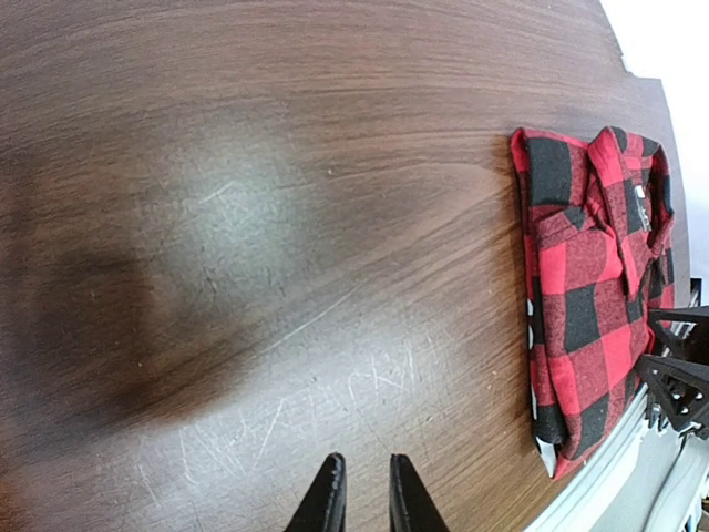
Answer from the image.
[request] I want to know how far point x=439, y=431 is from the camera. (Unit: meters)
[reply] 0.18 m.
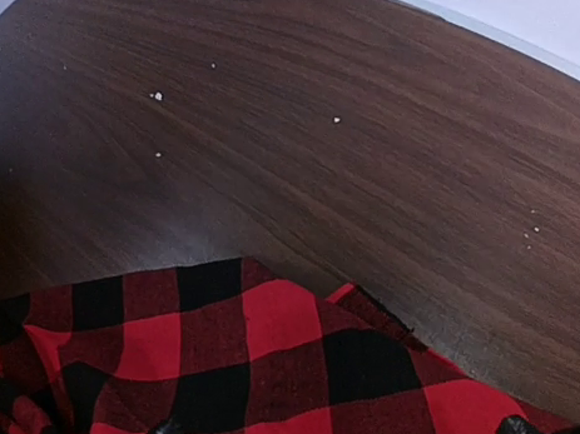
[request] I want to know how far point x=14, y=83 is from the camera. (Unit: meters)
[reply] 0.35 m.
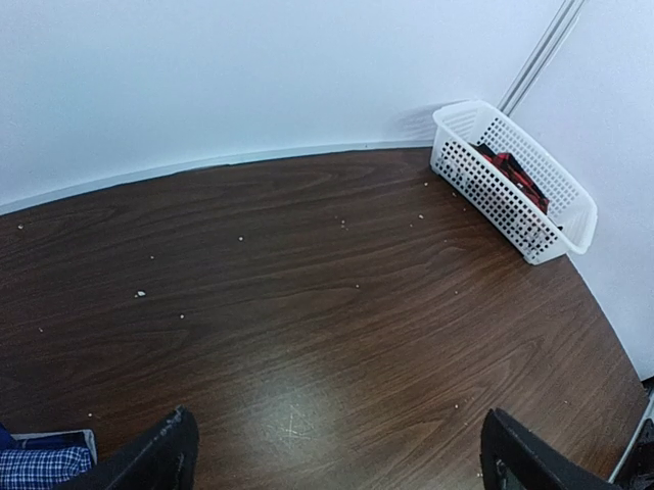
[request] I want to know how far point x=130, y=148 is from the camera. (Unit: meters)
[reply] 0.40 m.
